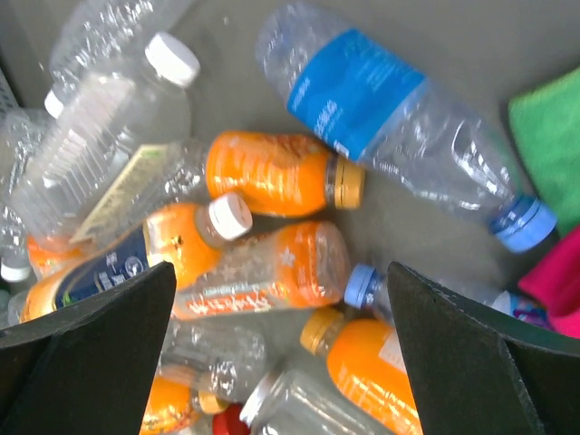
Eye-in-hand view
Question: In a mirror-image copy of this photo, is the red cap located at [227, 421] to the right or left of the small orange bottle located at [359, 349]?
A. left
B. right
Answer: B.

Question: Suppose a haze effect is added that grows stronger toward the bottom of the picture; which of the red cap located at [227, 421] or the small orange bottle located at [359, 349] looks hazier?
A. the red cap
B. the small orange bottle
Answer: A.

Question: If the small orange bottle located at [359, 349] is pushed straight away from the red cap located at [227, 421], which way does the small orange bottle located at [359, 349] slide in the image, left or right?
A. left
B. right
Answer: B.

